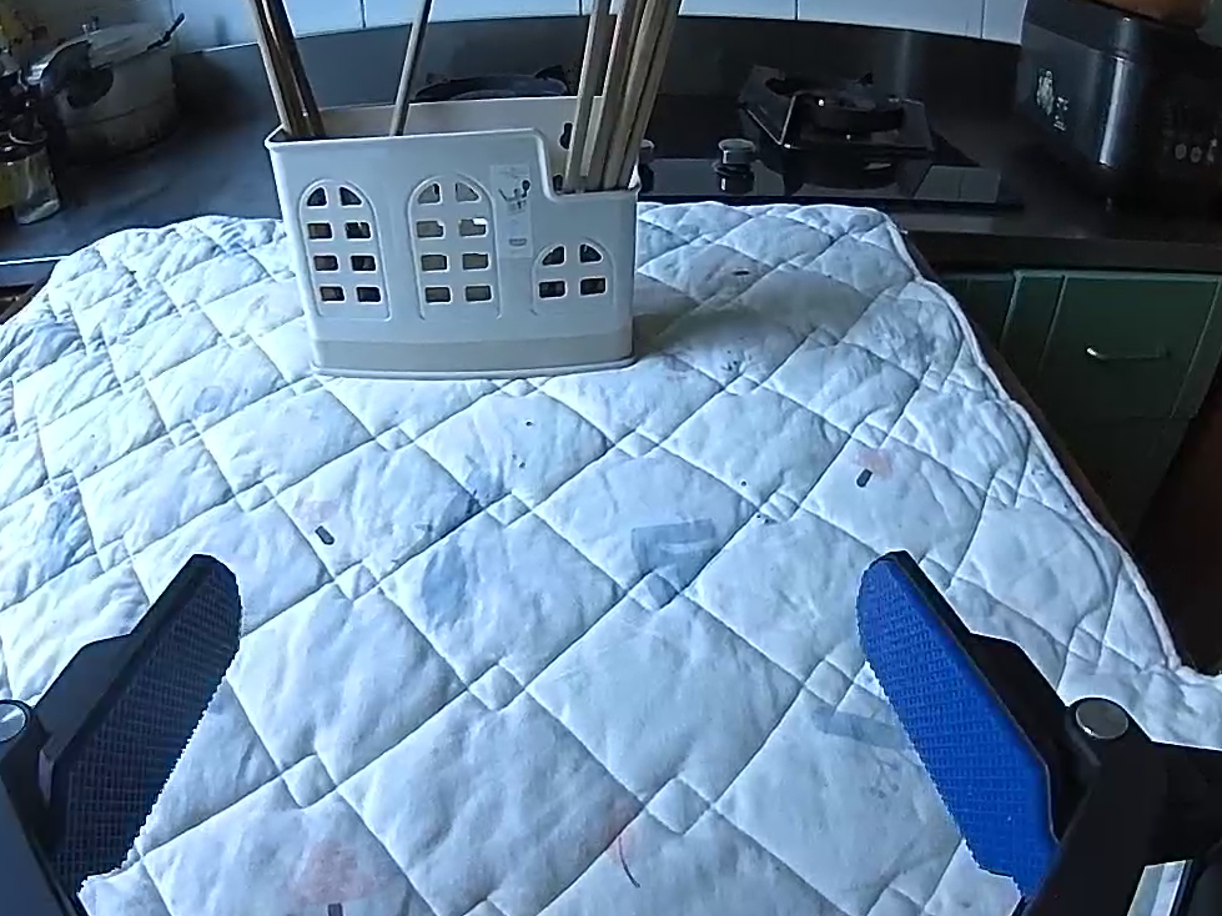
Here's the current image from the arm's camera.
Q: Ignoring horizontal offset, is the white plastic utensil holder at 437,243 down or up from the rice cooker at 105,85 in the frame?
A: down
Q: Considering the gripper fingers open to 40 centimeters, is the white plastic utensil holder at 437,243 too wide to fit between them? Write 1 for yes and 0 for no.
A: 0
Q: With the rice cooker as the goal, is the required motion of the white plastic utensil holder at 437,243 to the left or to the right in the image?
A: left
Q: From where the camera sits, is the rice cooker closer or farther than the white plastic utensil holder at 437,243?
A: farther
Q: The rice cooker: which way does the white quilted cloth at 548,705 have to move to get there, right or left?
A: left
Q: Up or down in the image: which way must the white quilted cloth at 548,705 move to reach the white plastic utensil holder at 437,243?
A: up
